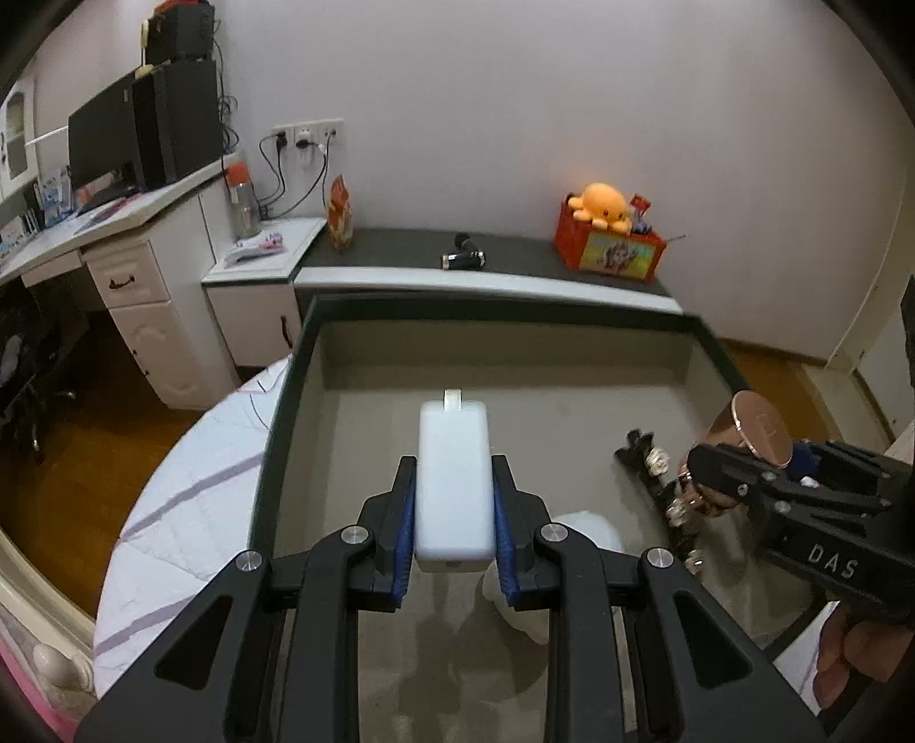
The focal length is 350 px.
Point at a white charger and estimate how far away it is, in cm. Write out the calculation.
Position in the image: (456, 506)
Edge pixels: (417, 480), (492, 480)
Size in pixels = 492 - 417 = 75 px
True size ≈ 2.1 cm
Depth = focal length · true size / size in pixels = 350 · 2.1 / 75 = 9.8 cm
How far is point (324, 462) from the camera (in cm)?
18.0
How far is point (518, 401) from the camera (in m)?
0.224
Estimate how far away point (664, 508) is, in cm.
15.2
